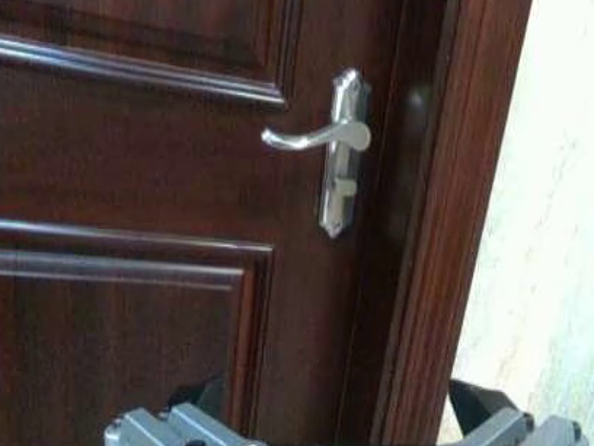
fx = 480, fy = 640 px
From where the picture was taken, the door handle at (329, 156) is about 56.4 cm away.
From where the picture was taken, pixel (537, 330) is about 58.3 cm away.
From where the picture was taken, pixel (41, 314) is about 55.7 cm away.
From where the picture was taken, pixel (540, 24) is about 48.1 cm away.
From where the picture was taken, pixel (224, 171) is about 55.6 cm away.
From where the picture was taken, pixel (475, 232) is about 49.7 cm away.
